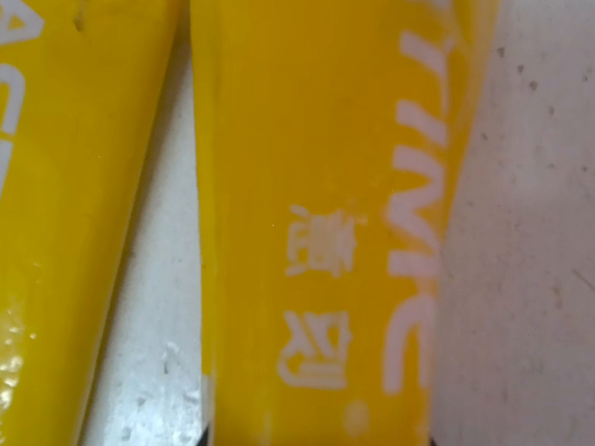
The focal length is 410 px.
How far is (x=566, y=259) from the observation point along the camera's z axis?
0.100 m

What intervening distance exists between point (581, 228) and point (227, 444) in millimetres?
93

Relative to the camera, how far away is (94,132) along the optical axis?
3.65 inches

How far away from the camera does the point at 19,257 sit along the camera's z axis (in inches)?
3.59

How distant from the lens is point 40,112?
8.8 centimetres

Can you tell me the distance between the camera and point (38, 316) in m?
0.095

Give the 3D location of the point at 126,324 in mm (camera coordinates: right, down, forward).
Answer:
(-46, 25, 113)

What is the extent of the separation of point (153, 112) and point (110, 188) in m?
0.021

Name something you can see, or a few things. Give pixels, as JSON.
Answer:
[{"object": "yellow pack", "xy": [314, 141]}]

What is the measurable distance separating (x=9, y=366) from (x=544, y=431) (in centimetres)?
12.6

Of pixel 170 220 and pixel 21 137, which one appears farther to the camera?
pixel 170 220

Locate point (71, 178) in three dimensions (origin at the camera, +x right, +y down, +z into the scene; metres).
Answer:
(-0.051, -0.010, 0.092)

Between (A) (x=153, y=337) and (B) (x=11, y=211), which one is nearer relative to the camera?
(B) (x=11, y=211)

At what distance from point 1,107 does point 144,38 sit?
0.110ft

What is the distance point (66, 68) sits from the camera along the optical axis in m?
0.088

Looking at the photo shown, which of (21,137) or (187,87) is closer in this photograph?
(21,137)

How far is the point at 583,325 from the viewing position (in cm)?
10.0

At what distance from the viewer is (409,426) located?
0.213 feet
